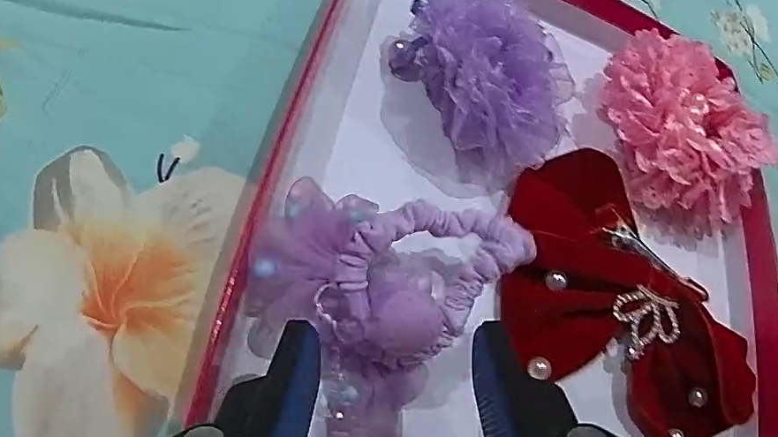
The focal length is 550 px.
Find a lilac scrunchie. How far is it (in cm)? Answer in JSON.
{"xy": [326, 265], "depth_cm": 14.2}
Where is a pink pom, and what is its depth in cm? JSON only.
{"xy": [694, 146], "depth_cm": 20.2}
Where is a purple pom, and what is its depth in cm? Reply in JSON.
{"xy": [498, 81], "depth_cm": 19.1}
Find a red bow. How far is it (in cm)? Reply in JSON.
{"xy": [591, 289], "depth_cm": 17.8}
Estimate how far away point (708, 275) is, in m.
0.218
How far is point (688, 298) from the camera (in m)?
0.176
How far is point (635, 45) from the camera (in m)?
0.217
